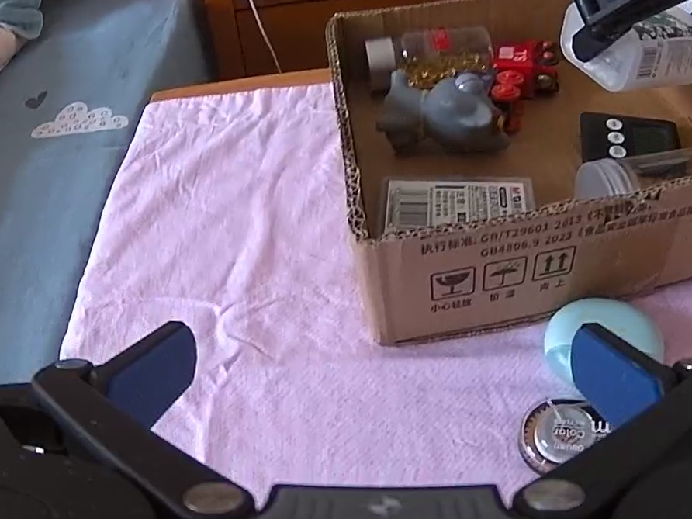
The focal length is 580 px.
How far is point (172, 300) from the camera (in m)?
0.302
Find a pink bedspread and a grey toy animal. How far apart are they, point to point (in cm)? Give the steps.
Pink bedspread: pixel (224, 224), depth ≈ 34.8 cm
Grey toy animal: pixel (457, 115), depth ≈ 32.0 cm
Difference in the image plane ≈ 15.3 cm
Depth difference = 34.8 − 32.0 = 2.8 cm
Total distance = √(difference in the image plane² + depth difference²) = √(15.3² + 2.8²) = 15.6 cm
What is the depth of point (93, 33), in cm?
78.6
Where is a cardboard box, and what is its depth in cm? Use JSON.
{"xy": [551, 256], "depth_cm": 24.8}
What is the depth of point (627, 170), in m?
0.268
